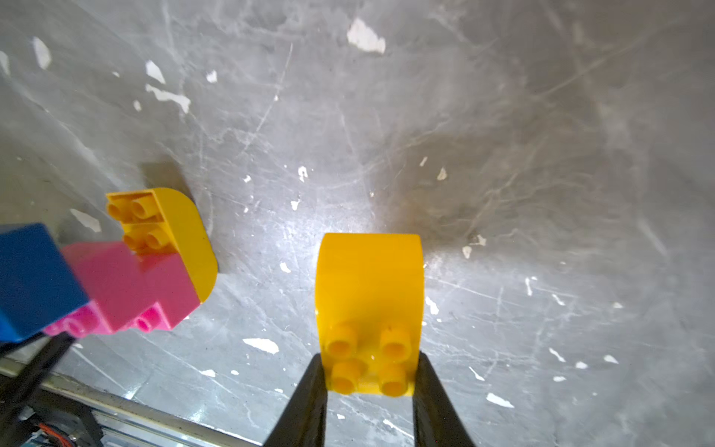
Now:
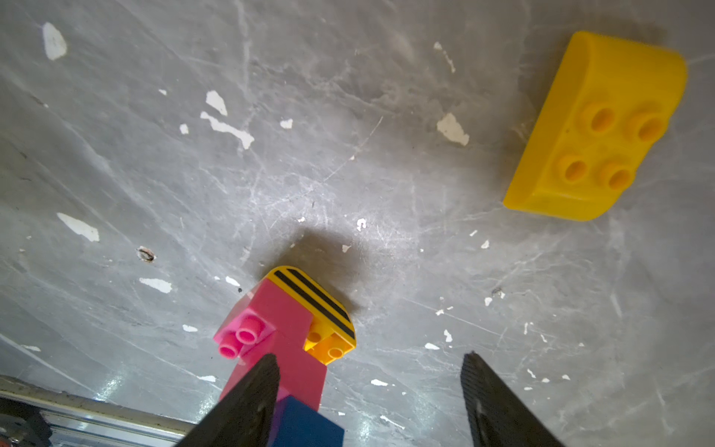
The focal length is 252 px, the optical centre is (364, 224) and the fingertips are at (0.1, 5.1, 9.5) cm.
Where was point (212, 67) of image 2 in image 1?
[145, 39]
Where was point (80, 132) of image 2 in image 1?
[71, 129]
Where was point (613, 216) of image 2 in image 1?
[600, 102]
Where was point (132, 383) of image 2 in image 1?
[151, 381]
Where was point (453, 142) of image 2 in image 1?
[369, 52]
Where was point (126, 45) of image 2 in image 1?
[85, 39]
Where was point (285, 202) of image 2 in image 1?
[229, 162]
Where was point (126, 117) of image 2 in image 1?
[97, 106]
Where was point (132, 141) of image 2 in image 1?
[104, 127]
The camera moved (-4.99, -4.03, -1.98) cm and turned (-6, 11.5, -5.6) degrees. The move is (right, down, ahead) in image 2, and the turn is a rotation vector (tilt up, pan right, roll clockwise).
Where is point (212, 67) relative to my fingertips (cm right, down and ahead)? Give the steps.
Same point in image 1: (145, 39)
Lens distortion: small
Corrected for the turn = (145, 39) rotated by (6, -11.5, 5.6) degrees = (31, -93)
Parallax in x = 31 - 212 = -181 px
Pixels from centre = 31 - 364 = -333 px
Depth = (focal length × move right - pixels from centre × move ahead) / parallax = (252 × (-4.99) - (-333) × (-1.98)) / (-181) = (-1257.48 - 659.34) / (-181) = -1916.82 / (-181) = 10.6 cm
Right of the camera ≈ -6.4 cm
Down from the camera ≈ -6.2 cm
From the fingertips = (right, down, depth) - fingertips = (-6.4, -6.2, 10.6) - (0.1, 5.1, 9.5) = (-6.5, -11.3, 1.1) cm
If I closed now, would that point be between the fingertips? no
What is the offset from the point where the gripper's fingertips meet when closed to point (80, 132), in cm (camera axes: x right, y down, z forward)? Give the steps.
Same point in image 1: (71, 129)
Lens distortion: small
Corrected for the turn = (71, 129) rotated by (6, -11.5, 5.6) degrees = (-98, 13)
Parallax in x = -98 - 80 = -178 px
Pixels from centre = -98 - 364 = -462 px
Depth = (focal length × move right - pixels from centre × move ahead) / parallax = (252 × (-4.99) - (-462) × (-1.98)) / (-178) = (-1257.48 - 914.76) / (-178) = -2172.24 / (-178) = 12.2 cm
Right of the camera ≈ -13.8 cm
Down from the camera ≈ -4.1 cm
From the fingertips = (right, down, depth) - fingertips = (-13.8, -4.1, 12.2) - (0.1, 5.1, 9.5) = (-13.9, -9.2, 2.7) cm
If I closed now, would that point be between the fingertips? no
